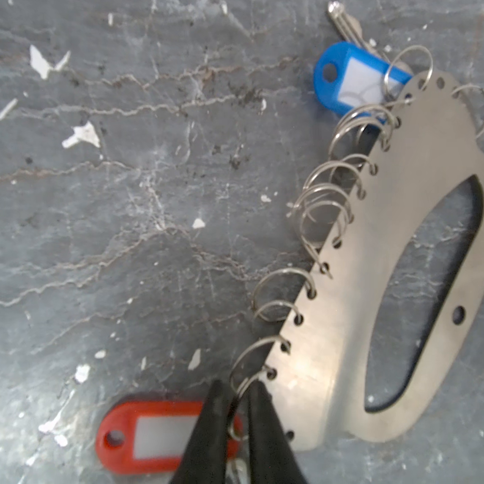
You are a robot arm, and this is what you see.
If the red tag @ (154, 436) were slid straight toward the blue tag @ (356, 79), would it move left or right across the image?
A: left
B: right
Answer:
B
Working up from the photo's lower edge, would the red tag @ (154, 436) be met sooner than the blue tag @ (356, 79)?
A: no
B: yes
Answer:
B
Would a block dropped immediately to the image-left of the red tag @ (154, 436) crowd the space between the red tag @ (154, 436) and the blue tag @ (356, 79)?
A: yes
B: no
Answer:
B
